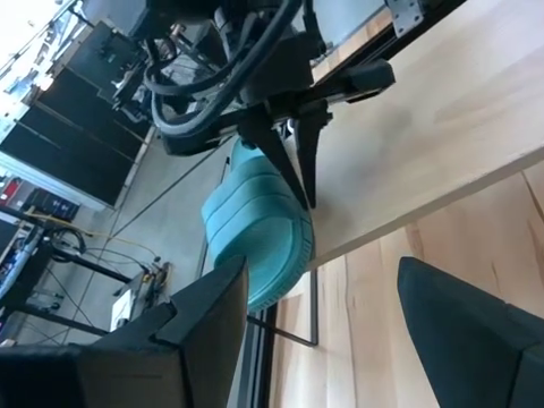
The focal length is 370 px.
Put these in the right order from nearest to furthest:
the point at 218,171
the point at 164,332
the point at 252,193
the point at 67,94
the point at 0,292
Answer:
the point at 164,332 → the point at 252,193 → the point at 0,292 → the point at 218,171 → the point at 67,94

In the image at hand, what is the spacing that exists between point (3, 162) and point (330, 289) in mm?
5117

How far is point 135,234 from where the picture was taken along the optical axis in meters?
4.152

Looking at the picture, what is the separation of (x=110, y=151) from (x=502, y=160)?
17.720 ft

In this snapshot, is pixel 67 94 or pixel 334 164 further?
pixel 67 94

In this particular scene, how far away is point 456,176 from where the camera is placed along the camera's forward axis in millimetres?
243

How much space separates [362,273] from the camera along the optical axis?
45.6 cm

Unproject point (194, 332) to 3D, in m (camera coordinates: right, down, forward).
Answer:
(-0.013, 0.022, 0.064)

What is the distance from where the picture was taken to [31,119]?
450.9cm

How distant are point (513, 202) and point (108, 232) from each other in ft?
16.192

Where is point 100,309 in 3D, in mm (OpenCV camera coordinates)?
(-1590, 984, 3466)

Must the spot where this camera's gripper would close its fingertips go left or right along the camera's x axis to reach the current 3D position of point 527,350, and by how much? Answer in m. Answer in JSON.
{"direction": "right", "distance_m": 0.024}

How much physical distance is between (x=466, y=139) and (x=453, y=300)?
0.703 ft

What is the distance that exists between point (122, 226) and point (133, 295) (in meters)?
1.826

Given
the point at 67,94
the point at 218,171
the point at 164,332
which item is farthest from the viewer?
the point at 67,94

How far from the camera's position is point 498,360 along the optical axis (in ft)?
0.201

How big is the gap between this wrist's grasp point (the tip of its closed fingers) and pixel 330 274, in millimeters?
401

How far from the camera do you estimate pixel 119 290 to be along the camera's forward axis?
3.327 m

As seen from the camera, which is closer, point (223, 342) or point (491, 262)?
point (223, 342)

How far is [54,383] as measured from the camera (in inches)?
1.44

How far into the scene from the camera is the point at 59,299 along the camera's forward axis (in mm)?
4401

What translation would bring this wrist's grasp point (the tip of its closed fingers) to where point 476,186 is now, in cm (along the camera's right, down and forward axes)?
(11.9, -3.2, 12.6)

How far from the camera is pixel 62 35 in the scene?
4.443 metres

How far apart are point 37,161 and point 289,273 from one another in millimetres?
5181

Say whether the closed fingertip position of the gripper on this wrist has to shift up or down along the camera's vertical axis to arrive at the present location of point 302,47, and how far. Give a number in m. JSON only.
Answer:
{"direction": "up", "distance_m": 0.119}

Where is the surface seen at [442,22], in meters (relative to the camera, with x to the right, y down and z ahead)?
(0.162, -0.173, 0.339)
